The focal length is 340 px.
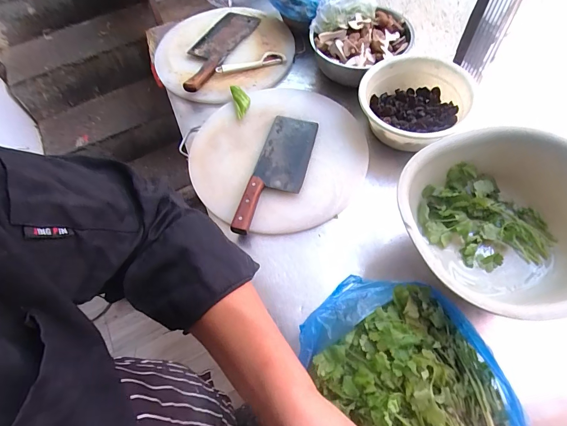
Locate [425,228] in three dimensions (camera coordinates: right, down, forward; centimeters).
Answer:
(22.6, 2.4, 54.2)

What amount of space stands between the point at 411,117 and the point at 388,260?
0.323m

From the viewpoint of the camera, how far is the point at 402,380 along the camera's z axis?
0.445 m

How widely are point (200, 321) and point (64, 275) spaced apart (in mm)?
116

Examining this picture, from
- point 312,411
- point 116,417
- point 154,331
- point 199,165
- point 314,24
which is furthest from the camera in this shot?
point 154,331

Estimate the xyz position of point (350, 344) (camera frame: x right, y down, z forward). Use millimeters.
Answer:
(92, 180, 463)

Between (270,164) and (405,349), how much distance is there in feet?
1.338

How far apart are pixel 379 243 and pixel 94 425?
1.629 ft

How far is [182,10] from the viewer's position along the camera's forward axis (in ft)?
4.625

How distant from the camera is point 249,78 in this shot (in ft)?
2.711

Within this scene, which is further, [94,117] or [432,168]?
[94,117]

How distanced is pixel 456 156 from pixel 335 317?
0.304 meters

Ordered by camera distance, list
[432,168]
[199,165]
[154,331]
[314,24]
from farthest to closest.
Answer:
1. [154,331]
2. [314,24]
3. [199,165]
4. [432,168]

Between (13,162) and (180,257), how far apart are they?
141 mm

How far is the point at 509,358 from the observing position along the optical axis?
933 mm

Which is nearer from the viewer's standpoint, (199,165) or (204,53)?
(199,165)

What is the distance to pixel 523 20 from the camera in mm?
778

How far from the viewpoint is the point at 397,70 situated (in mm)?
734

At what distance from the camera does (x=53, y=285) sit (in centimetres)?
23.7

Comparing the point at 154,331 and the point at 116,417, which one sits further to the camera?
the point at 154,331

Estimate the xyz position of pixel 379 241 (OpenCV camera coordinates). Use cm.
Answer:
(17.5, 5.1, 62.1)

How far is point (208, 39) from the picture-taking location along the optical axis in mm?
891

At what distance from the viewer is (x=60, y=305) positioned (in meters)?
0.245
